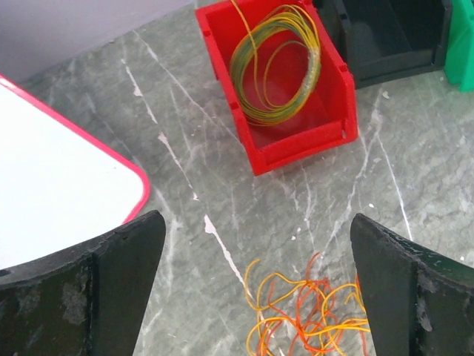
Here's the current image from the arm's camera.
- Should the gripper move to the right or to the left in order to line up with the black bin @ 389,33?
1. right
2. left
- 1.
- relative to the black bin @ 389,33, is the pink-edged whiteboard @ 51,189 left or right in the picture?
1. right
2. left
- 2.
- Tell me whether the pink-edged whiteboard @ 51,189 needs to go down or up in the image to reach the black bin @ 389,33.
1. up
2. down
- 1.
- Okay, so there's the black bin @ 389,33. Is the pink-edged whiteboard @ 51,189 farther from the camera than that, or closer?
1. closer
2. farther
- 1.
